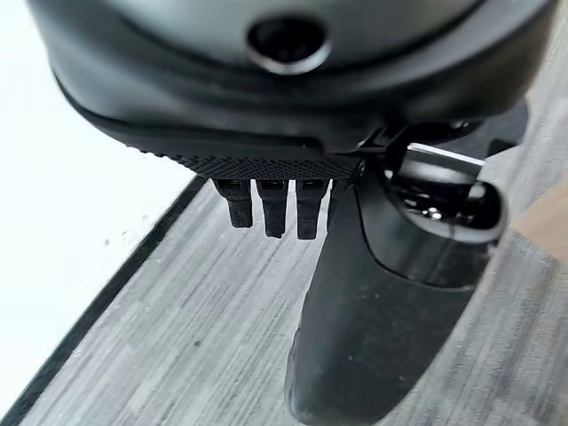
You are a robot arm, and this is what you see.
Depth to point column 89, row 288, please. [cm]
69.6 centimeters

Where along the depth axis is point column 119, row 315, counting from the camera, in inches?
28.1 inches

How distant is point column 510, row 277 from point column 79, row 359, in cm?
105.2 centimeters

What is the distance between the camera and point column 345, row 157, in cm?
6.8 centimeters

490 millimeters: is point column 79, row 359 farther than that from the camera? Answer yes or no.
yes

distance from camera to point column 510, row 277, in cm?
58.4 centimeters

